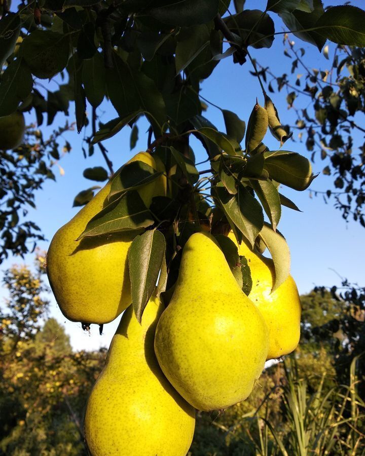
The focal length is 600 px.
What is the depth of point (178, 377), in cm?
39.9
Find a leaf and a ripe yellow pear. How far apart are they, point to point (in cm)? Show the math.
Leaf: pixel (145, 267), depth ≈ 42.2 cm
Ripe yellow pear: pixel (211, 331), depth ≈ 39.3 cm
Gap across the image ≈ 6.0 cm
Depth gap = 42.2 − 39.3 = 2.9 cm
Distance = √(gap across the image² + depth gap²) = √(6.0² + 2.9²) = 6.7 cm
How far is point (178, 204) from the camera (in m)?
0.476
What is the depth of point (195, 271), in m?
0.437
